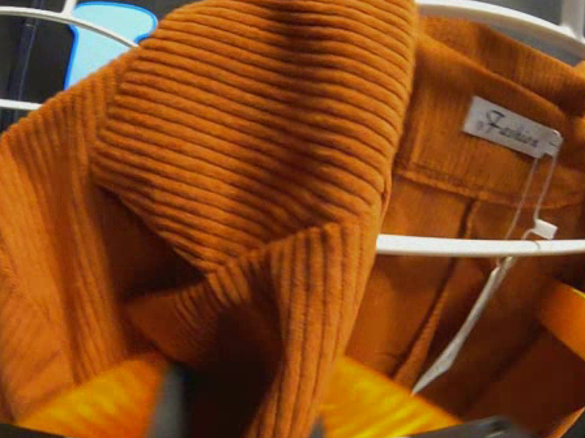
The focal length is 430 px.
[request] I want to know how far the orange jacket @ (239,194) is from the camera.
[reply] 93 millimetres
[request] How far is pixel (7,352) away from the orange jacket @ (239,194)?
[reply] 95 millimetres
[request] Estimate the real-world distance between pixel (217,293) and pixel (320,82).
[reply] 59 millimetres
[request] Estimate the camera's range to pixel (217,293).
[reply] 96 millimetres
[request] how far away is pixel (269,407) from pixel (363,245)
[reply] 47 millimetres
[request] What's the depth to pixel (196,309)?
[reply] 101 millimetres
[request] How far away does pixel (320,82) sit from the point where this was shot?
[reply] 85 millimetres
